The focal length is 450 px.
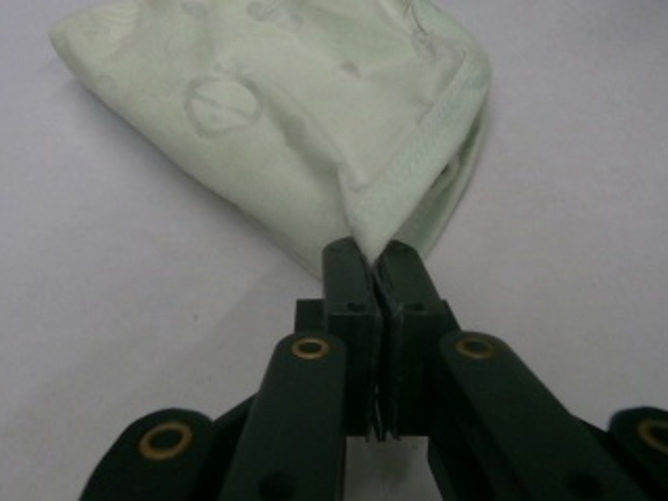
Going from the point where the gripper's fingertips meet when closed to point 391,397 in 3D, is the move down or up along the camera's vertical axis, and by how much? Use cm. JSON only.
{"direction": "down", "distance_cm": 1.7}

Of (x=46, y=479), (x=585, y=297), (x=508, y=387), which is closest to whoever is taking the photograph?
(x=508, y=387)

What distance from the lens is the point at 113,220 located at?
12.4 cm

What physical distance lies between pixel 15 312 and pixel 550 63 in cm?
18.0

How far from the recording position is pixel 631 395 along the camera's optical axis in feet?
0.341

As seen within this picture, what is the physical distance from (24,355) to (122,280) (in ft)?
0.092

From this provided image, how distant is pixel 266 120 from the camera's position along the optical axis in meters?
0.104

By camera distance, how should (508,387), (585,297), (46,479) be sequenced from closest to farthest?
1. (508,387)
2. (46,479)
3. (585,297)

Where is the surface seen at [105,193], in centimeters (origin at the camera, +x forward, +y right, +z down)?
(12.9, -6.6, -1.7)

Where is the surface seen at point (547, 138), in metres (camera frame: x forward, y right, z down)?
(0.141, 0.066, -0.034)

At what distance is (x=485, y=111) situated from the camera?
0.474ft

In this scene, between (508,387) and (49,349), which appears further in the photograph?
(49,349)

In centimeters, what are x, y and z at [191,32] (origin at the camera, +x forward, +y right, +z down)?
(11.7, -3.8, -5.7)

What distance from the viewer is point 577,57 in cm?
15.9

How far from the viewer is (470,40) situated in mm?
128

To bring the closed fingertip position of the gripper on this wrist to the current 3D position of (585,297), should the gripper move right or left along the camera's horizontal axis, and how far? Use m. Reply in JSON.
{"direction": "right", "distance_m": 0.057}

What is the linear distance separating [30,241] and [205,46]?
71 mm

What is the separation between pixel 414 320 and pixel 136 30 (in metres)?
0.111

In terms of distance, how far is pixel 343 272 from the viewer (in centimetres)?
8.5

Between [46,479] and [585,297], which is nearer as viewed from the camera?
[46,479]

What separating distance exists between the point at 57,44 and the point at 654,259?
0.173 metres

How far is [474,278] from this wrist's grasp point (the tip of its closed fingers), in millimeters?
30

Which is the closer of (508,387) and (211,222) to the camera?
(508,387)

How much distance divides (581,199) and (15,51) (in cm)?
19.5

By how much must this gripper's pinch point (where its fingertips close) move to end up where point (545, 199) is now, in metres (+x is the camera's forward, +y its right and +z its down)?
(0.016, 0.054, -0.022)

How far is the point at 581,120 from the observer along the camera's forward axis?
5.70 inches

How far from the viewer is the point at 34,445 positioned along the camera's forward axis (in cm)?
9.6
